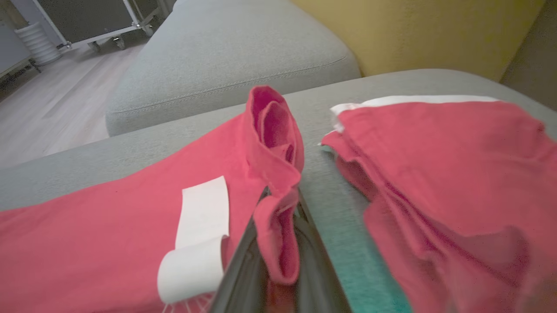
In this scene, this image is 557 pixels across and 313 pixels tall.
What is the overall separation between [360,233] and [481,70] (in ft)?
1.670

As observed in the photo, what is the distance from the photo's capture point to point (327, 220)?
5.62 inches

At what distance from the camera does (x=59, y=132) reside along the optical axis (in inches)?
42.90

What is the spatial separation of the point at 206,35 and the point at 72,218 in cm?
53.7

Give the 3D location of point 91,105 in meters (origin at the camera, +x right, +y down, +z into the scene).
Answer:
(-1.127, -0.413, 1.255)

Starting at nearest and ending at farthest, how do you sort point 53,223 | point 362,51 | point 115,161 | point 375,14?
1. point 53,223
2. point 115,161
3. point 375,14
4. point 362,51

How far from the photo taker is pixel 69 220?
155mm

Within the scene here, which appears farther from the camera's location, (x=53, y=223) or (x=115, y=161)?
(x=115, y=161)

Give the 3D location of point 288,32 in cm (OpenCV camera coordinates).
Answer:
(2.3, -33.4, 50.0)

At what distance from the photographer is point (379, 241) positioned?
0.111m

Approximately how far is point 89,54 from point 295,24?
2626 mm

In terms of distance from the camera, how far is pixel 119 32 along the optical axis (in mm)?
1876

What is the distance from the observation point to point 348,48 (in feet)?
1.508

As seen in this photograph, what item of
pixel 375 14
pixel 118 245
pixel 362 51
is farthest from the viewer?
pixel 362 51

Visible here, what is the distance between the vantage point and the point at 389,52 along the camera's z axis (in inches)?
15.86

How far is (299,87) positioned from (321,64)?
0.062 m

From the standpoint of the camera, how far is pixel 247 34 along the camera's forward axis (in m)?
0.507

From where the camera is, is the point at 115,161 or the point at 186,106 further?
the point at 186,106

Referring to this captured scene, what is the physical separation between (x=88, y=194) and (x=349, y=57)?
18.98 inches

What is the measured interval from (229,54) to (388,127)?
1.361 ft

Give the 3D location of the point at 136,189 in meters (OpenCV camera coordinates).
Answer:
(-0.111, 0.012, 0.166)

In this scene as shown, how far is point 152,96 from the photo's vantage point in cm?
41.0

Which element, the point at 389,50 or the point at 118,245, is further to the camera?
the point at 389,50
